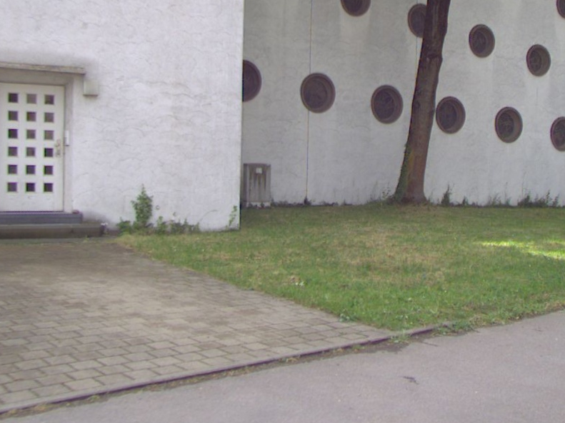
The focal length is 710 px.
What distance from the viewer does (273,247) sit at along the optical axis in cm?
1068

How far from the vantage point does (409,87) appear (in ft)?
62.1

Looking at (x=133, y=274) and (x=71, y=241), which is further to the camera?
(x=71, y=241)

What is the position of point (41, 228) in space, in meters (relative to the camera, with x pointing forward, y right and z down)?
(11.08, -3.75, 0.26)

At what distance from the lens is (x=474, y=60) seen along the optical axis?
64.5 feet

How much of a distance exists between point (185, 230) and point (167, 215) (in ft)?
1.30

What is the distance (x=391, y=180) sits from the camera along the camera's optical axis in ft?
62.1

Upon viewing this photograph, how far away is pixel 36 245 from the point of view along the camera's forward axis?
1028 centimetres

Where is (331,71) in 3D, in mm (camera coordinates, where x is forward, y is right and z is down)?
(18090, 1258, -3468)

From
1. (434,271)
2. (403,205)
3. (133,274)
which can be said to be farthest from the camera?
(403,205)

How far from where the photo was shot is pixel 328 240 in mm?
11286

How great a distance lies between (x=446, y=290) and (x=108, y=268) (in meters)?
3.97

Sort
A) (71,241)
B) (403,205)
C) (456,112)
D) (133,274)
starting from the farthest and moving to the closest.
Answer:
(456,112)
(403,205)
(71,241)
(133,274)

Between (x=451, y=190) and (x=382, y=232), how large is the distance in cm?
794

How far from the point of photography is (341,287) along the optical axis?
7.69m

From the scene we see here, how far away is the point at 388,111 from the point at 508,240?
26.3ft

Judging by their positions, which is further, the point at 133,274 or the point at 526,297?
the point at 133,274

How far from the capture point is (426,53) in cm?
1674

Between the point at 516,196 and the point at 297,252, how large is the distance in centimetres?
1221

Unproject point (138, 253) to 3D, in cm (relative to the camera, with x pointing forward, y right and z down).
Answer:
(987, -199, 56)

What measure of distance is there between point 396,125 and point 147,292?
1283cm

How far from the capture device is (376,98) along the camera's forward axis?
18.7 metres

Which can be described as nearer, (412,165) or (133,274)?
(133,274)
